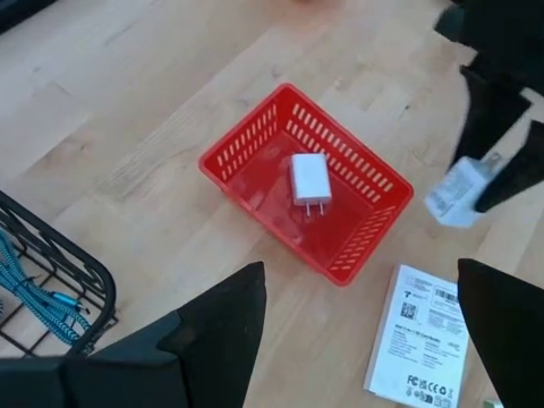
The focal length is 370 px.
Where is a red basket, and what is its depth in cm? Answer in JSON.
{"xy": [289, 128], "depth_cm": 36.2}
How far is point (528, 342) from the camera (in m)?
0.074
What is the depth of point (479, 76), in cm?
22.9
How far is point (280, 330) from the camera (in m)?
0.317
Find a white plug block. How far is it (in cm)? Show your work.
Position in the image: (308, 168)
Edge pixels: (311, 154), (311, 205)
Size in pixels = 205 - 154 = 51 px
Actual size: about 4.8 cm
Depth = focal length * actual size / size in pixels = 370 * 4.8 / 51 = 34.8 cm
